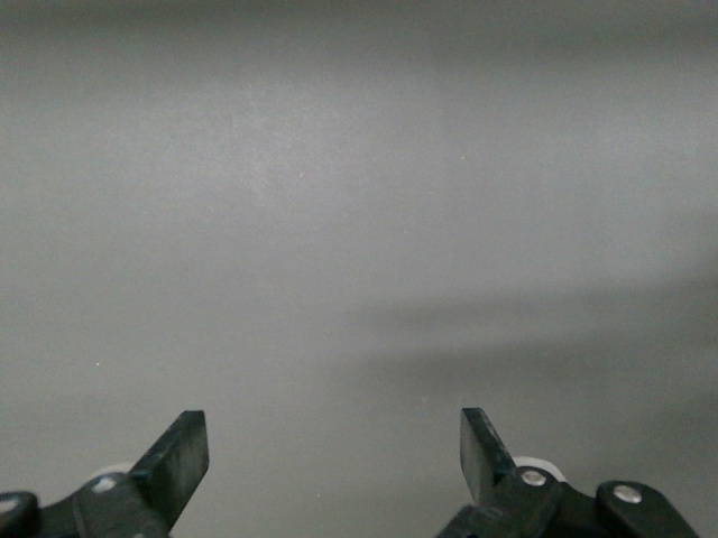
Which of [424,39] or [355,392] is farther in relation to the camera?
[355,392]

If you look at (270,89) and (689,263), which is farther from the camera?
(689,263)

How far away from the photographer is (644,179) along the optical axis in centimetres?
49.9

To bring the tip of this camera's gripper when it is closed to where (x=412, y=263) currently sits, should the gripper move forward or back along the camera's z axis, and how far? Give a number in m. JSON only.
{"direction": "forward", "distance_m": 0.345}

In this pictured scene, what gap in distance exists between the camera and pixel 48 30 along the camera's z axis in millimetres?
471

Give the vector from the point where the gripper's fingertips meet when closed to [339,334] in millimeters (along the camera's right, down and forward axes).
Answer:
(-17, 10, 355)

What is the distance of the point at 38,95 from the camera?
479 mm

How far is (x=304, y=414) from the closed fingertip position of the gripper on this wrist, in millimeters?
388

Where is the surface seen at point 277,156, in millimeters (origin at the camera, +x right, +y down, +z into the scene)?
(-96, -133, 491)

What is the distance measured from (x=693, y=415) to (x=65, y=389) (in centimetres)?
77.6

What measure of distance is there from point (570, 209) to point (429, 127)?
0.190m

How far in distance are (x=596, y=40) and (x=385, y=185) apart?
0.929ft

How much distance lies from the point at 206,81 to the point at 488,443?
0.489m

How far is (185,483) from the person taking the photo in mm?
133

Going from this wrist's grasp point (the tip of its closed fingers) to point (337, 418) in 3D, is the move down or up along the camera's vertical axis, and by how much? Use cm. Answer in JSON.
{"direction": "down", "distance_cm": 11.6}

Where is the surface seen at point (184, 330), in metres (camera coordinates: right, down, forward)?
(-0.212, 0.067, 0.516)

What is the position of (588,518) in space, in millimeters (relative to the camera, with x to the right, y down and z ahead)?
(51, 56, 98)

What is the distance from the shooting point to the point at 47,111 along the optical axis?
481 mm

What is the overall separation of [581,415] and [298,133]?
48.1 centimetres

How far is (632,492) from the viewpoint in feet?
0.312

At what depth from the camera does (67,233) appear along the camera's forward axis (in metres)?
0.499

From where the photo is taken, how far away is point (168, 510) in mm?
123

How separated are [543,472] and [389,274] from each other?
40.7cm

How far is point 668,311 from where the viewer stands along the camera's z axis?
52.0cm
